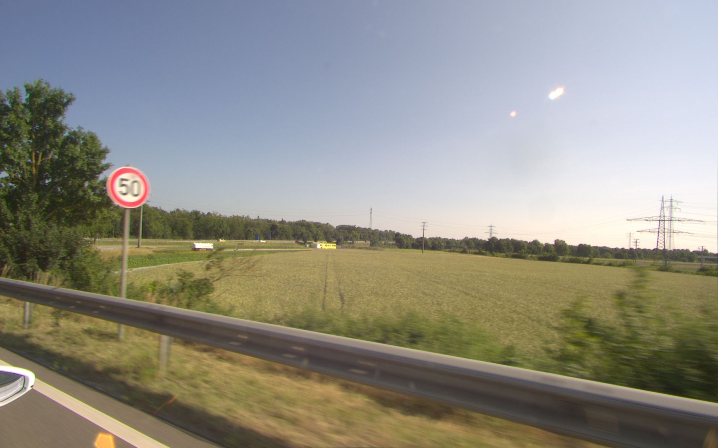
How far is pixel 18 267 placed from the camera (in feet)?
40.1

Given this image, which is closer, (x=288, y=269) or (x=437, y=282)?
(x=437, y=282)

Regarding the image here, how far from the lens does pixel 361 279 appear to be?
131 ft

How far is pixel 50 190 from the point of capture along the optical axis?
46.9 feet

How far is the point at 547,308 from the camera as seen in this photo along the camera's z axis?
24930 millimetres

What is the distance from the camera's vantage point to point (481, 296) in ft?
99.1

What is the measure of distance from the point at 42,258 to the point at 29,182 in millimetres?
3210

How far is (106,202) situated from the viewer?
50.7ft

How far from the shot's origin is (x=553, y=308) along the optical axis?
82.4 feet

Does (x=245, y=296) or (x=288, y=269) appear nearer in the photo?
(x=245, y=296)

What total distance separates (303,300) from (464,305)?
11097 mm

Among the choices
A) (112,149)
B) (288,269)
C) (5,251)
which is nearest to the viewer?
(5,251)

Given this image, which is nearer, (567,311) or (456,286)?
(567,311)

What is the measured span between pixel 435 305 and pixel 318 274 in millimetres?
20614

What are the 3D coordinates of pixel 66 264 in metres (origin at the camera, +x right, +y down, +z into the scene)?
(-9.57, 1.05, 11.98)

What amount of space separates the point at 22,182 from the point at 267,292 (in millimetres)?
15926

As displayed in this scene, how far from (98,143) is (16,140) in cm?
255

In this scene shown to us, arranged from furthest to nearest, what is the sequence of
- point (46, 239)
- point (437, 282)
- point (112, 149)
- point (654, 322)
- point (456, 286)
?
point (437, 282) → point (456, 286) → point (654, 322) → point (112, 149) → point (46, 239)

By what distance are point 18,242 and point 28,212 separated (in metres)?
1.59

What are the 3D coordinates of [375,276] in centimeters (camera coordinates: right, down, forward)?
(187, 518, 4299)

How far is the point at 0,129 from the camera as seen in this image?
44.4 feet

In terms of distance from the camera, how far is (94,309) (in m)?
4.82

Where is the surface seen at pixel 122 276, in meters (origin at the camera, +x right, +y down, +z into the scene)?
(-8.16, 1.50, 12.65)
